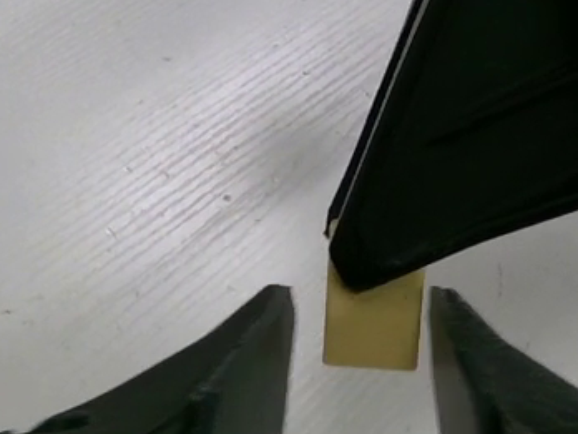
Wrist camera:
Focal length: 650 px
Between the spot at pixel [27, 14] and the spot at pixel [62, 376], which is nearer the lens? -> the spot at pixel [62, 376]
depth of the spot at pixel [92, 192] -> 259 mm
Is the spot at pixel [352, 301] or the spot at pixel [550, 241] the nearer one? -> the spot at pixel [352, 301]
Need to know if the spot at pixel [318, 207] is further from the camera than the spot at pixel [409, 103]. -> yes
